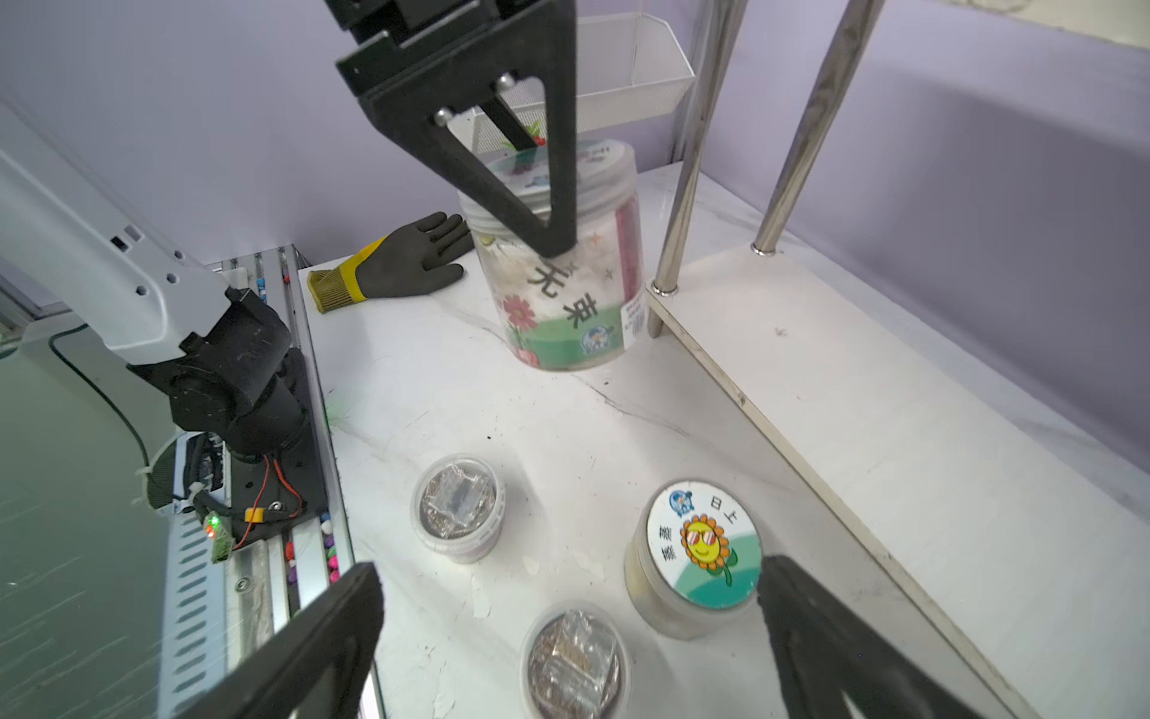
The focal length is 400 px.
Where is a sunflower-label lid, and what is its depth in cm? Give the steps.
Pixel: (704, 545)
Edge pixels: (652, 557), (756, 532)
Size in pixels = √((756 − 652)² + (557 − 532)²) = 107 px
Real size ≈ 7.5 cm
Distance = focal length × real size / size in pixels = 400 × 7.5 / 107 = 28.0 cm
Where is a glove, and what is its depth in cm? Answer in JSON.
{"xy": [401, 265], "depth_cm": 54.0}
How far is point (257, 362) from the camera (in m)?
0.315
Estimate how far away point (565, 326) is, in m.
0.193
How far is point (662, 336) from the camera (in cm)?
50.3
